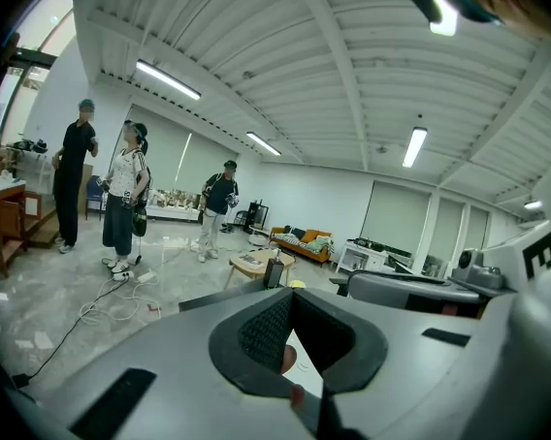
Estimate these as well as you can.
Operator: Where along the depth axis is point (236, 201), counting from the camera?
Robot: I'd estimate 213.6 cm.
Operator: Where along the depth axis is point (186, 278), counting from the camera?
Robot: I'd estimate 161.9 cm.
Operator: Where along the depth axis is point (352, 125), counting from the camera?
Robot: I'd estimate 203.6 cm.
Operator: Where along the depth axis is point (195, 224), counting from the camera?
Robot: I'd estimate 386.3 cm.
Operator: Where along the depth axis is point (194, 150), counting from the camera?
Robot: I'd estimate 356.1 cm.
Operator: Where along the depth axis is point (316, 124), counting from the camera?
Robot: I'd estimate 240.0 cm.
